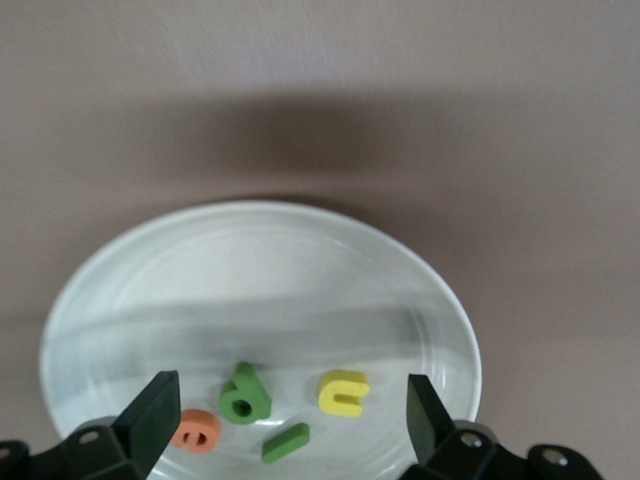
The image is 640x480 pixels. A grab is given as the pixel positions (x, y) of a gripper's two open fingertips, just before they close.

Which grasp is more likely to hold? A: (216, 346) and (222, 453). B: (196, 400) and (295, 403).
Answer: B

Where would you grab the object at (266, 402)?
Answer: [[236, 351], [251, 430]]

